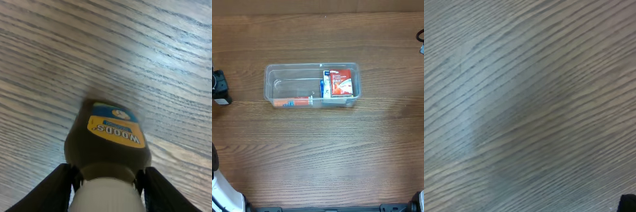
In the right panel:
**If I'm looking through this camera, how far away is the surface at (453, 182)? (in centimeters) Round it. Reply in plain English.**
The surface at (453, 182) sits 34 cm from the camera.

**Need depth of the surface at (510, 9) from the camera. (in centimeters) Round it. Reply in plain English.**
Measured from the camera, the surface at (510, 9) is 34 cm away.

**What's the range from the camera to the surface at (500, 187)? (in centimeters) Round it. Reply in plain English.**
The camera sees the surface at (500, 187) at a depth of 35 cm.

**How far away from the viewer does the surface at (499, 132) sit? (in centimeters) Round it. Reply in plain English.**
In camera coordinates, the surface at (499, 132) has a depth of 35 cm.

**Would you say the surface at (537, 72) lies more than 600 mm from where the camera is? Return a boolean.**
False

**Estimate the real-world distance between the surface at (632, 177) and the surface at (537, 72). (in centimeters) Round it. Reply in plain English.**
The distance separating the surface at (632, 177) and the surface at (537, 72) is roughly 19 cm.

